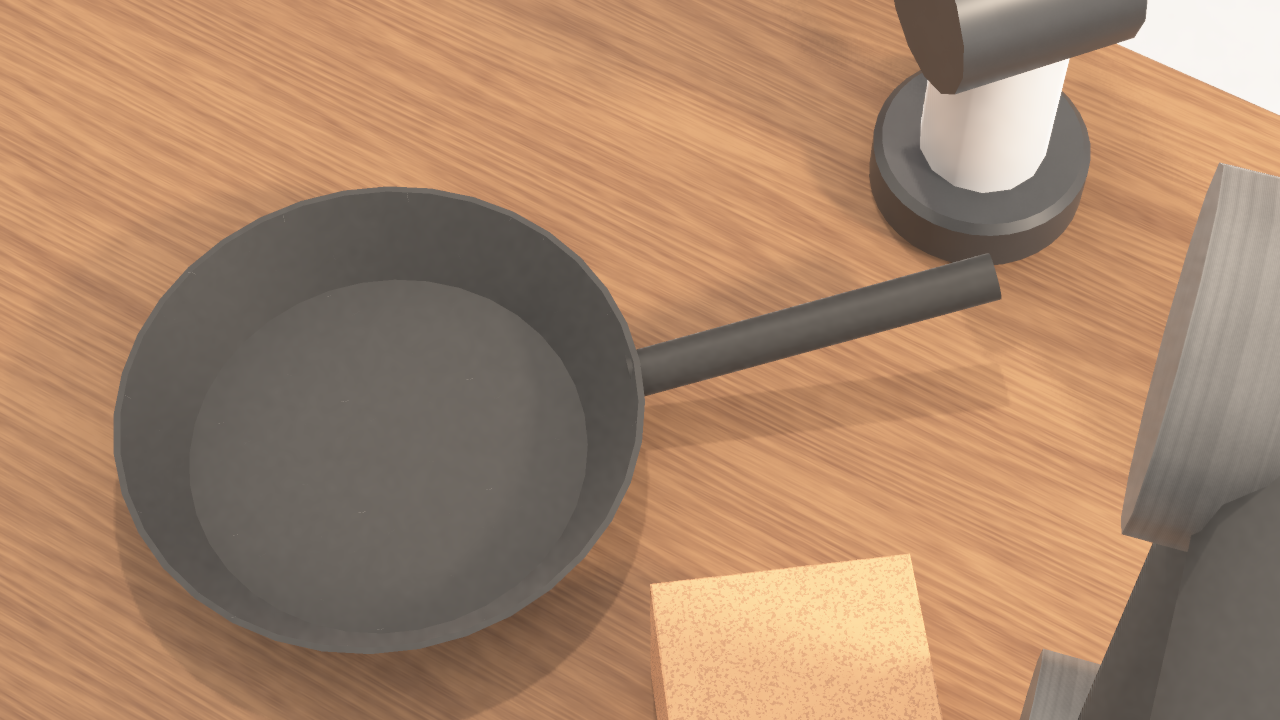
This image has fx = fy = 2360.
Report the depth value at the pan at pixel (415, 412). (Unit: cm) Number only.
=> 110.9
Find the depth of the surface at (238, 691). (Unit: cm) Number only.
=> 104.5
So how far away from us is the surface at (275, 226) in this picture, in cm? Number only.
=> 111.8
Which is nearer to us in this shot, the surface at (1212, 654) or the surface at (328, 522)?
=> surface at (1212, 654)
